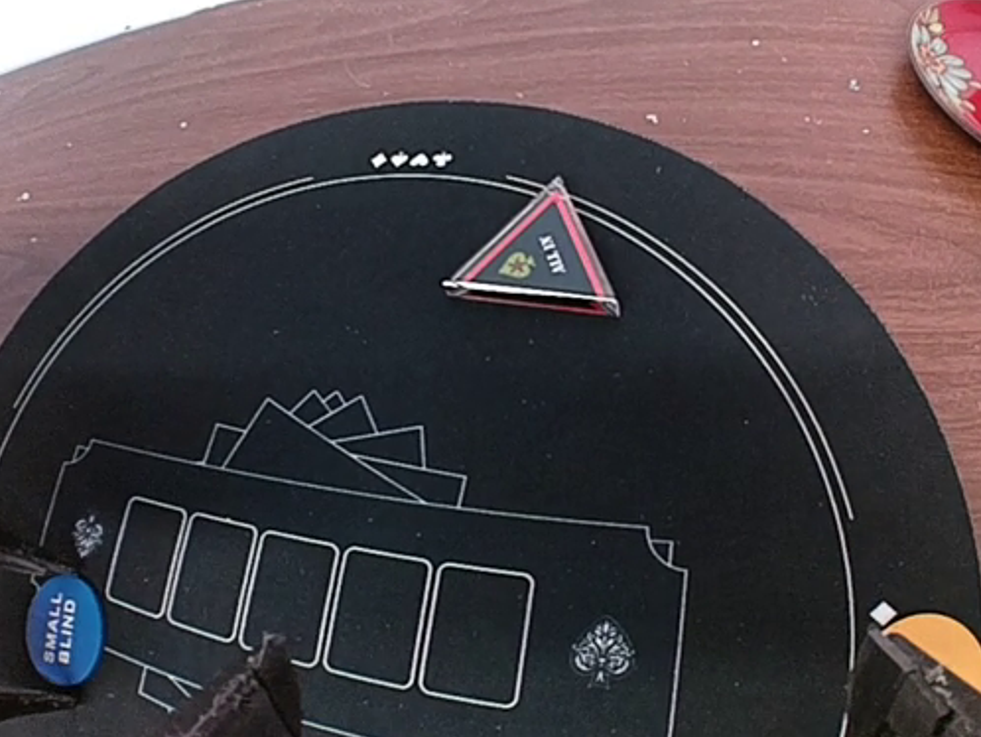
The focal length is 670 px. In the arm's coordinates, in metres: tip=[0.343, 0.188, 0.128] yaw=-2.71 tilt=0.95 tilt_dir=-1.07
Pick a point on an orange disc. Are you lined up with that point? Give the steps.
Orange disc: at (938, 635)
Going straight down, the gripper lands at: (617, 687)
Offset right in the picture ≈ 0.108 m
Offset up in the picture ≈ 0.005 m
Picture right, in the arm's axes = (cos(yaw), sin(yaw)) = (cos(-2.71), sin(-2.71)) = (-0.908, -0.418)
Picture up, in the arm's axes = (-sin(yaw), cos(yaw)) = (0.418, -0.908)
Move = offset right × picture right + offset up × picture up = 0.108 × (-0.908, -0.418) + 0.005 × (0.418, -0.908) = (-0.096, -0.050) m
New position = tip + move = (0.343, 0.188) + (-0.096, -0.050) = (0.247, 0.138) m
Distance to move = √((-0.096)² + (-0.050)²) = 0.108 m
Lined up (within 0.02 m)? 0.108 ≥ 0.02, so no
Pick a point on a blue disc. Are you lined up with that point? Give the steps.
Blue disc: at (67, 611)
Going straight down, the gripper lands at: (617, 687)
Offset right in the picture ≈ -0.225 m
Offset up in the picture ≈ 0.006 m
Picture right, in the arm's axes = (cos(yaw), sin(yaw)) = (cos(-2.71), sin(-2.71)) = (-0.908, -0.418)
Picture up, in the arm's axes = (-sin(yaw), cos(yaw)) = (0.418, -0.908)
Move = offset right × picture right + offset up × picture up = -0.225 × (-0.908, -0.418) + 0.006 × (0.418, -0.908) = (0.207, 0.089) m
New position = tip + move = (0.343, 0.188) + (0.207, 0.089) = (0.550, 0.277) m
Distance to move = √(0.207² + 0.089²) = 0.225 m
Lined up (within 0.02 m)? 0.225 ≥ 0.02, so no
